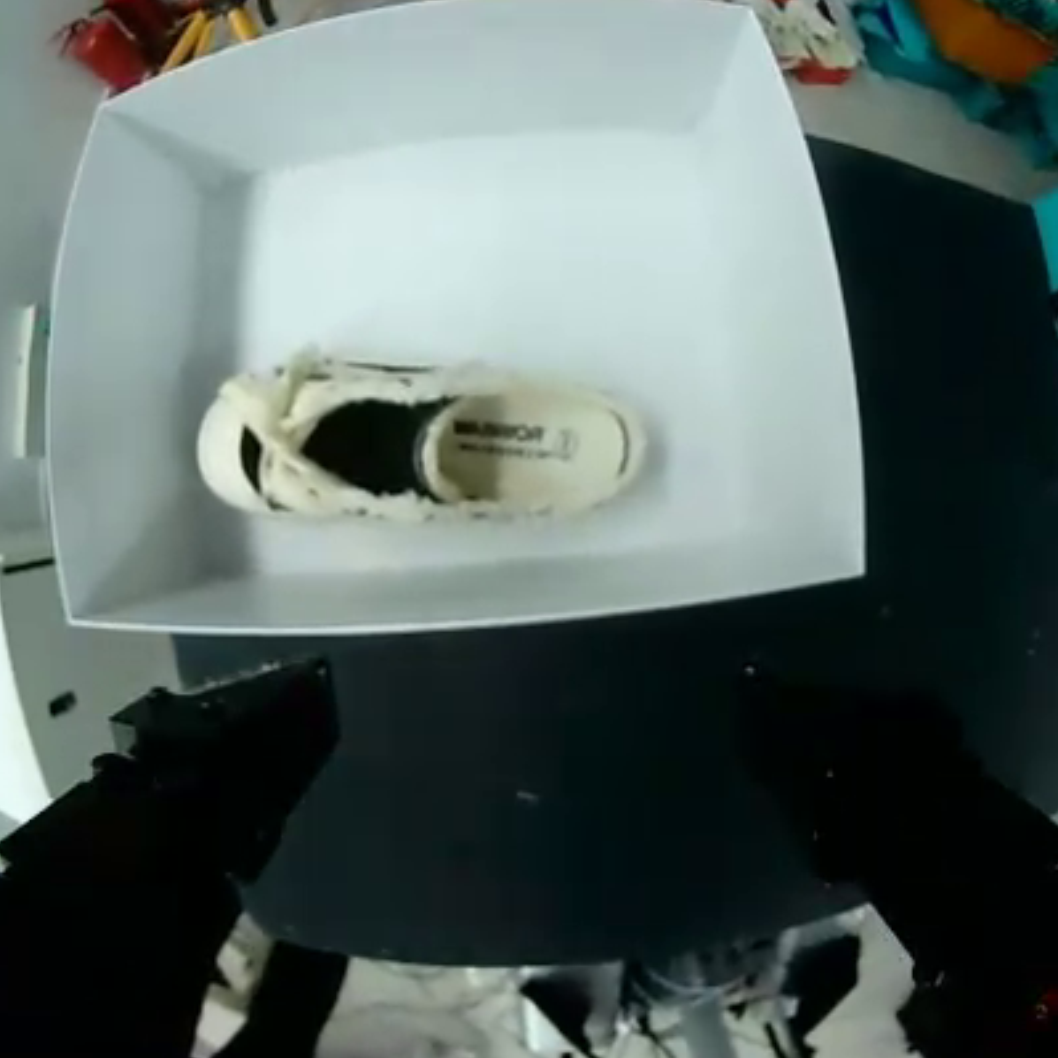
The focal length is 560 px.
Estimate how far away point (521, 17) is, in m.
0.215
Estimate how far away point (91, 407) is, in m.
0.227
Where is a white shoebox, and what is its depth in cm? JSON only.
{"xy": [560, 186], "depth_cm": 33.8}
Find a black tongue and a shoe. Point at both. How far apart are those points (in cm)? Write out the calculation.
Black tongue: at (367, 444), depth ≈ 28.4 cm
Shoe: at (314, 438), depth ≈ 28.2 cm
Offset across the image ≈ 3.1 cm
Depth offset = 28.4 − 28.2 = 0.2 cm
Total distance = √(offset across the image² + depth offset²) = √(3.1² + 0.2²) = 3.1 cm
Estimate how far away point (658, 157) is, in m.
0.340
